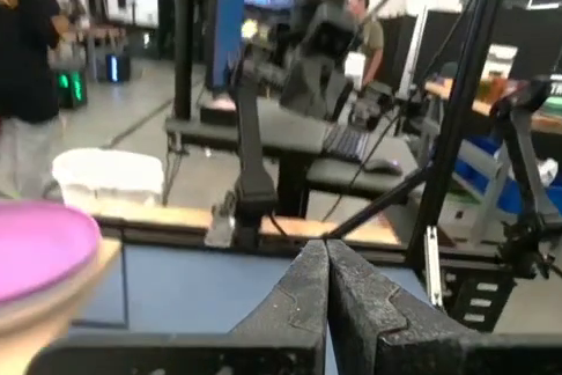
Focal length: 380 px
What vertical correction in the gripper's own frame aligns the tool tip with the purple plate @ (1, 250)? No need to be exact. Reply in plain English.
In the gripper's frame, the vertical correction needed to align with the purple plate @ (1, 250) is 0.11 m down.

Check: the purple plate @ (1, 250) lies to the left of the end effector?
Yes.

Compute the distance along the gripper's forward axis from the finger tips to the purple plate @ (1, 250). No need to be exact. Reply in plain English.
The forward offset of the purple plate @ (1, 250) from the gripper's fingertips along the gripper's pointing direction is 0.22 m.

